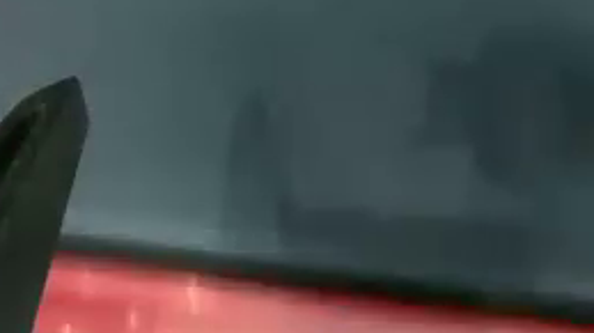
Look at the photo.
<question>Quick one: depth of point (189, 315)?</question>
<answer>approximately 20.3 centimetres</answer>
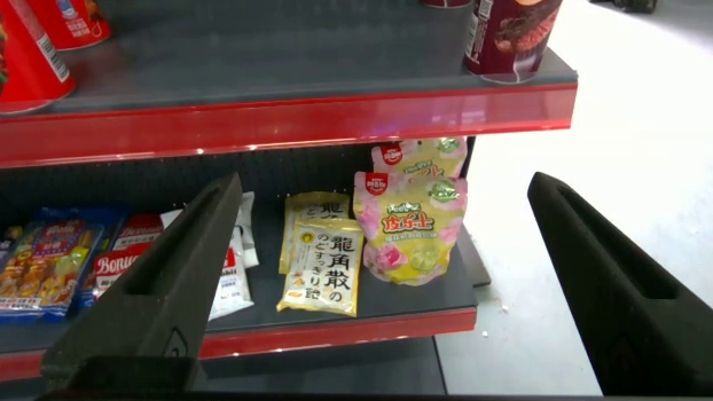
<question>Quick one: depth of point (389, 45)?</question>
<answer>approximately 38.0 centimetres</answer>
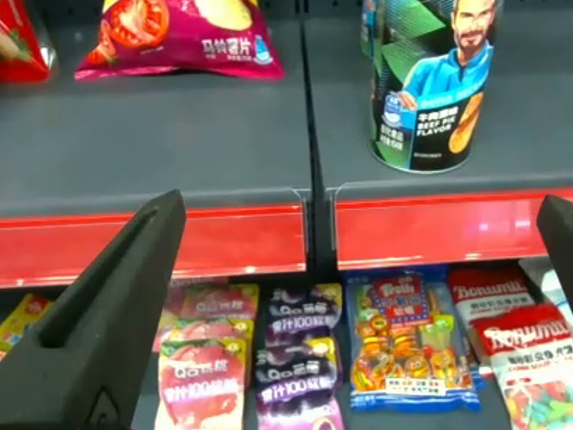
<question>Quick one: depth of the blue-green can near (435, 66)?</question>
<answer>approximately 22.8 centimetres</answer>
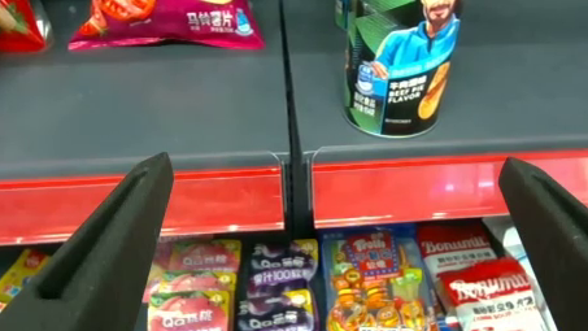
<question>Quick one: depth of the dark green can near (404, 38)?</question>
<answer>approximately 23.1 centimetres</answer>
